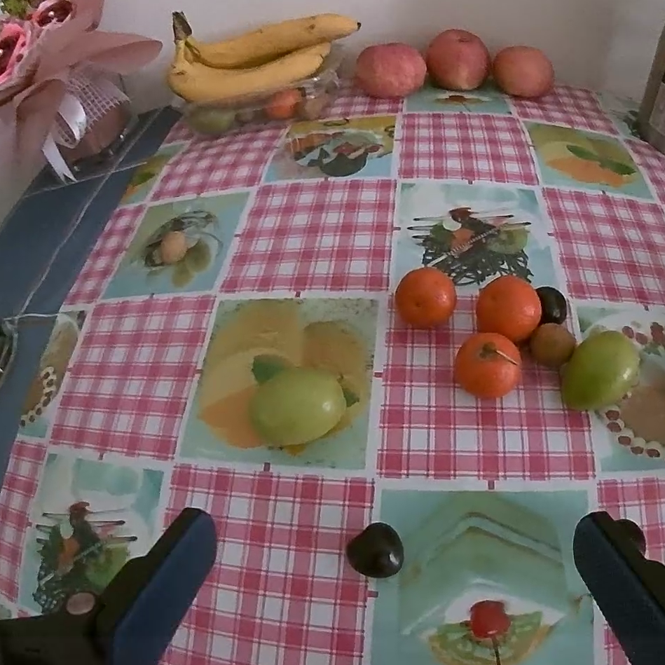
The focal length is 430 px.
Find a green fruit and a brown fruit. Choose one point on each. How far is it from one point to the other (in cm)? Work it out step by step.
Green fruit: at (600, 373), depth ≈ 21.7 cm
Brown fruit: at (553, 345), depth ≈ 23.6 cm
Gap across the image ≈ 2.7 cm
Depth gap = 23.6 - 21.7 = 1.9 cm
Straight-line distance = √(gap across the image² + depth gap²) = √(2.7² + 1.9²) = 3.3 cm
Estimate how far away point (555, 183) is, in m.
0.331
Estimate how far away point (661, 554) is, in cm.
19.5
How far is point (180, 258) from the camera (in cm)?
30.8
